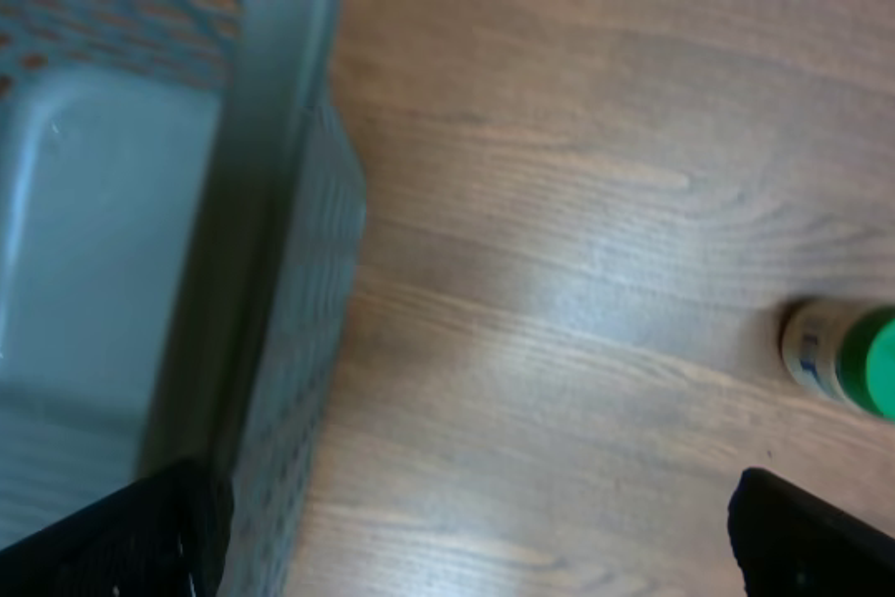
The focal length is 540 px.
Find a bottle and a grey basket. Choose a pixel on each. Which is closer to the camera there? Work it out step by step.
Bottle: pixel (887, 357), depth ≈ 28.9 cm
Grey basket: pixel (153, 181), depth ≈ 36.6 cm
Depths: 28.9 < 36.6
Closer: bottle
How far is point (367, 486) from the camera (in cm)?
38.7
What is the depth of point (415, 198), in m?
0.370
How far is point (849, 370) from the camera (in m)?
0.300
